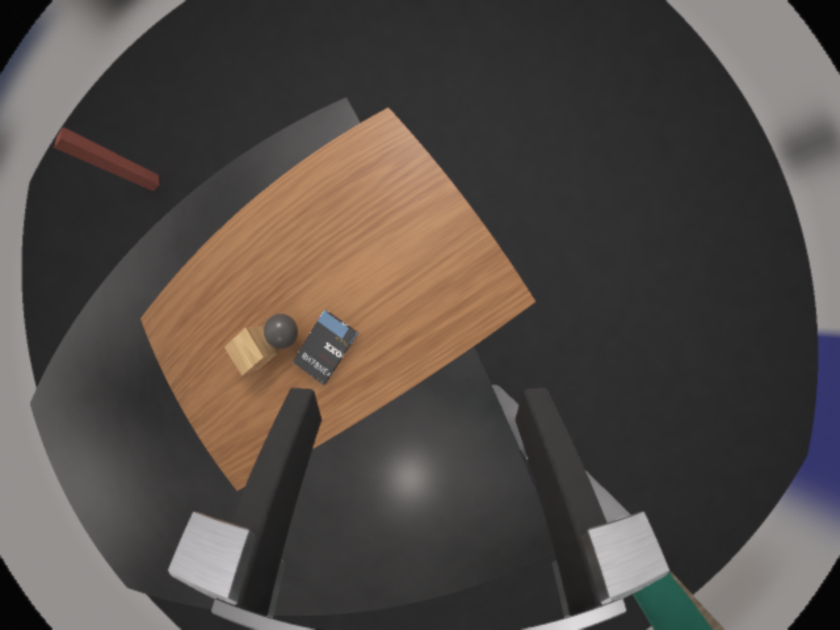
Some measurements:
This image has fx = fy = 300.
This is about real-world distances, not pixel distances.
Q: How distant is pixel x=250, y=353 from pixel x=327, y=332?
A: Approx. 96 mm.
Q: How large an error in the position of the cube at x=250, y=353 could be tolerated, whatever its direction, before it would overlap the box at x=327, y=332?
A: Approx. 25 mm.
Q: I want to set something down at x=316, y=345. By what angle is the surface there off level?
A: Approx. 0 deg.
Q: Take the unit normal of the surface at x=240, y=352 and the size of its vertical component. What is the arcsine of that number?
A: Approx. 90 deg.
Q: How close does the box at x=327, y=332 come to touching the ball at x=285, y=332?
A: Approx. 10 mm.
